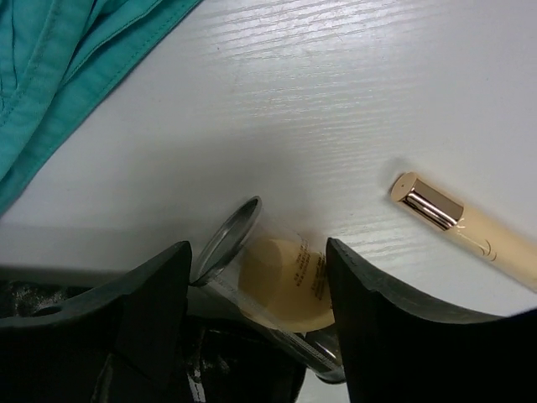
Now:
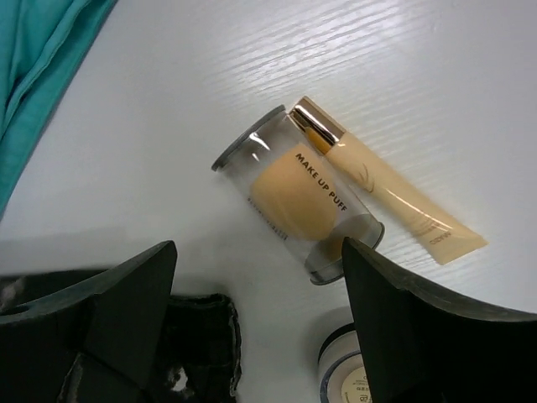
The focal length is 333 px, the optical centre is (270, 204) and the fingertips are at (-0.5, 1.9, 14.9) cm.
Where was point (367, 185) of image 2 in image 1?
[488, 256]
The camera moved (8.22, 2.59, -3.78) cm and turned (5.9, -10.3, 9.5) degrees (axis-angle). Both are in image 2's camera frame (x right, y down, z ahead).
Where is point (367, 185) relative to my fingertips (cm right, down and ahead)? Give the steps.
Match in image 1: (488, 256)
Lens distortion: small
Corrected for the turn = (488, 256) rotated by (-5.9, 10.3, -9.5) degrees = (601, 254)
Parallax in x = 601 - 367 = 234 px
Pixels from centre = 601 - 270 = 331 px
Depth = (focal length * move right - pixels from centre * move ahead) / parallax = (333 * 8.22 - 331 * (-3.78)) / 234 = (2737.26 - (-1251.18)) / 234 = 3988.44 / 234 = 17.0 cm
Right of the camera = (x - centre x) * depth / focal length = (367 - 270) * 17.0 / 333 = 5.0 cm
Down from the camera = (y - centre y) * depth / focal length = (185 - 204) * 17.0 / 333 = -1.0 cm
Offset = (right, down, depth) - fingertips = (5.0, -1.0, 17.0) - (-0.5, 1.9, 14.9) = (5.5, -2.9, 2.1) cm
Would closing now pinch that exact spot? no
